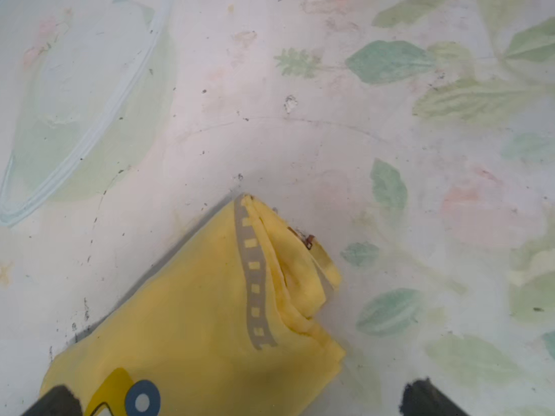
Which way, and how far, should the hand shift sideways to be centered on the pillowcase in cm?
Left by 1.8 cm
How far away does the pillowcase sit from the point where this was shot in cm?
18.2 cm
